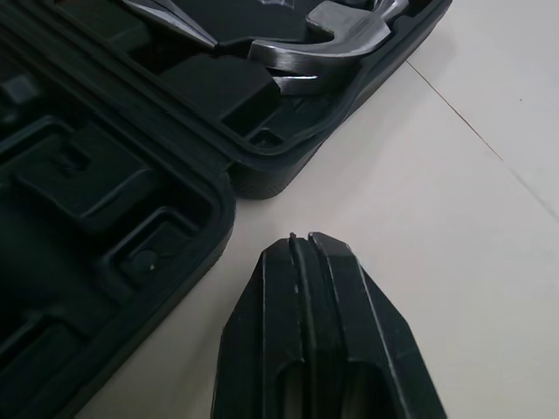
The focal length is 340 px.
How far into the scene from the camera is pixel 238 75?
0.402 feet

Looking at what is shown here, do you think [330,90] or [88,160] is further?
[330,90]

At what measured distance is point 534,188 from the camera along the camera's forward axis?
15.8 centimetres

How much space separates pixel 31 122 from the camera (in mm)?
103

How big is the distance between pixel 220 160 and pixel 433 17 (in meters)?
0.138

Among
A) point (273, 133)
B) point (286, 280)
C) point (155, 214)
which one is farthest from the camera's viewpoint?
point (273, 133)

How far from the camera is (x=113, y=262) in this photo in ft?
0.304

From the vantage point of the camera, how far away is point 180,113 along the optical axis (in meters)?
0.103

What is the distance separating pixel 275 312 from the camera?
0.201 feet

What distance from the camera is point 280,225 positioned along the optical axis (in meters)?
0.122

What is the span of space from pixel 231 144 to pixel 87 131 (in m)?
0.043

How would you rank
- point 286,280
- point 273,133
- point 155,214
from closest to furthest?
point 286,280 → point 155,214 → point 273,133

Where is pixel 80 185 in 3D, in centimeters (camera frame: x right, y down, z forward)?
(-5.4, -0.8, 9.4)

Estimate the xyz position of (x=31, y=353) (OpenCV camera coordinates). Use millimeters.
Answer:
(-59, 33, 82)

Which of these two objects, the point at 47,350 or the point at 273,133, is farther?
the point at 273,133

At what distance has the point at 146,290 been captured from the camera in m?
0.082

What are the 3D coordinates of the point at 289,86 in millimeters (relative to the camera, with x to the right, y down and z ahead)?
(5, -49, 133)

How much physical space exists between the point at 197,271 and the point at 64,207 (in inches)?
1.59

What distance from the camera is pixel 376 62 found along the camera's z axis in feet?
0.454

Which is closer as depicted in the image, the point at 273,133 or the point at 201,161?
the point at 201,161

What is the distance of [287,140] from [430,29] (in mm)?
118

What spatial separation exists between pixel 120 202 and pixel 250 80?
62 mm
